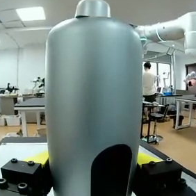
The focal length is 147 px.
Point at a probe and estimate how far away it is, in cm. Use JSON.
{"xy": [94, 109], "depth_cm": 6.8}
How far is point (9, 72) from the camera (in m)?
4.703
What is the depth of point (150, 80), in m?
3.394
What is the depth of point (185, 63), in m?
5.077
